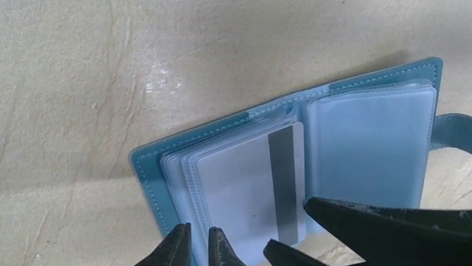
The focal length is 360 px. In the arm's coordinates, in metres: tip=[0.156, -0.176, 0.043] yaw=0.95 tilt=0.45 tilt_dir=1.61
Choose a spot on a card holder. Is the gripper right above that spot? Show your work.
Card holder: pixel (352, 125)
Where the gripper would land: (179, 191)
Gap right in the picture ≈ 0.091 m
Gap up in the picture ≈ 0.024 m
Picture right, in the arm's axes = (cos(yaw), sin(yaw)) = (cos(0.95), sin(0.95)) = (0.582, 0.813)
Picture up, in the arm's axes = (-sin(yaw), cos(yaw)) = (-0.813, 0.582)
Move = gap right × picture right + gap up × picture up = 0.091 × (0.582, 0.813) + 0.024 × (-0.813, 0.582) = (0.033, 0.088) m
Target = tip + move = (0.156, -0.176) + (0.033, 0.088) = (0.189, -0.088) m
Distance to move = √(0.033² + 0.088²) = 0.094 m
Lined up (within 0.02 m)? 0.094 ≥ 0.02, so no
